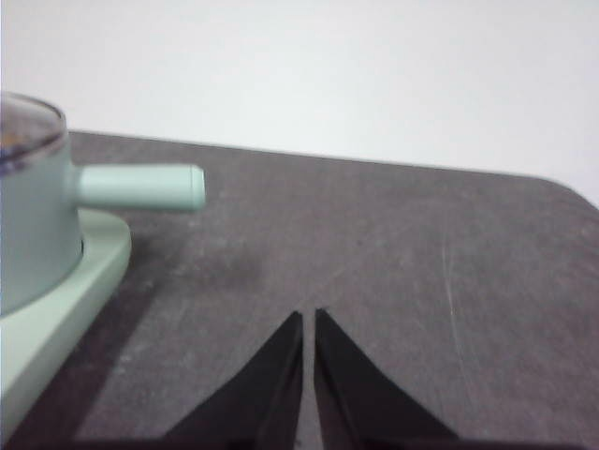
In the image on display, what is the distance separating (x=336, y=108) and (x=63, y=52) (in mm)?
437

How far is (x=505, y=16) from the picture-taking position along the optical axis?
622 mm

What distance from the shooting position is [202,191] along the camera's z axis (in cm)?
28.3

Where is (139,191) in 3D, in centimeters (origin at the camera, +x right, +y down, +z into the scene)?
(-10.7, -2.0, 27.1)

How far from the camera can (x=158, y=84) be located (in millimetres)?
679

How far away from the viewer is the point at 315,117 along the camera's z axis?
69.6 cm

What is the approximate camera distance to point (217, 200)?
20.77 inches

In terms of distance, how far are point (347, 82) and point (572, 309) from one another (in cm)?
44.9

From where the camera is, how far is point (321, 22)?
633 mm

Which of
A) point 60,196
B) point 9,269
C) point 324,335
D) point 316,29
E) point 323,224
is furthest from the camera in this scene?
point 316,29

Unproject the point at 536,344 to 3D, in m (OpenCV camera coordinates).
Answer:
(0.188, 0.099, 0.347)

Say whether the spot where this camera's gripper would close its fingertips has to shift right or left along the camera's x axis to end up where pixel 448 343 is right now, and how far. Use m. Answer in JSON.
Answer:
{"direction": "right", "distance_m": 0.112}

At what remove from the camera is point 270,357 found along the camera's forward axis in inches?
3.64

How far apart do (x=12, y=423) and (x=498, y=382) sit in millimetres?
300

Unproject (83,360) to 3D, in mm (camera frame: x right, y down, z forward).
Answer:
(-150, 92, 286)

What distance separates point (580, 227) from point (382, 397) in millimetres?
606

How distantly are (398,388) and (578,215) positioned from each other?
2.113 feet

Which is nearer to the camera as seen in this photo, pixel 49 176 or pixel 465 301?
pixel 49 176

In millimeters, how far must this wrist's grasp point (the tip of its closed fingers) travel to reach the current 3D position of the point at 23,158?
192

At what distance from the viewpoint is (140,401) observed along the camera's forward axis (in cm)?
26.2

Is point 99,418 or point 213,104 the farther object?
point 213,104

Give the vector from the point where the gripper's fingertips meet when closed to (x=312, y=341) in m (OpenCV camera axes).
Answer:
(0.003, 0.061, 0.200)

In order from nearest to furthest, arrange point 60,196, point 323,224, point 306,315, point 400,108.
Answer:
point 60,196 → point 306,315 → point 323,224 → point 400,108

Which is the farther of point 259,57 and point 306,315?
point 259,57

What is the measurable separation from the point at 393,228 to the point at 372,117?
25.8 cm

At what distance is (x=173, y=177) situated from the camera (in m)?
0.28

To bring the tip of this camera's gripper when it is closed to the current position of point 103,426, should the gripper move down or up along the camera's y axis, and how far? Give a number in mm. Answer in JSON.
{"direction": "down", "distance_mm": 87}
